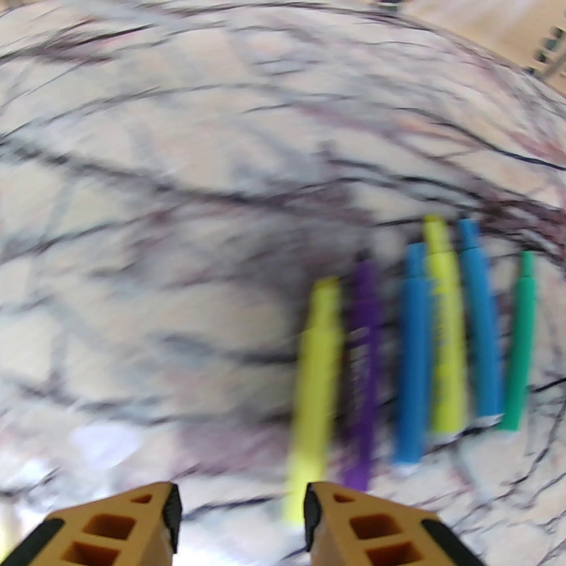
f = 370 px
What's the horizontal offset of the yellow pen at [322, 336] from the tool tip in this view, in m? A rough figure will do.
Right 0.03 m.

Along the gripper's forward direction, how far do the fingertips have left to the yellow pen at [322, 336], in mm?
77 mm.

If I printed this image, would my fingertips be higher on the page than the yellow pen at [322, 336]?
No.

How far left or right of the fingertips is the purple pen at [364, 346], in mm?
Right 53 mm.

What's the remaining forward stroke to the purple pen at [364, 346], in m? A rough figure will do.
0.08 m.

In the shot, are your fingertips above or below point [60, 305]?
Below.

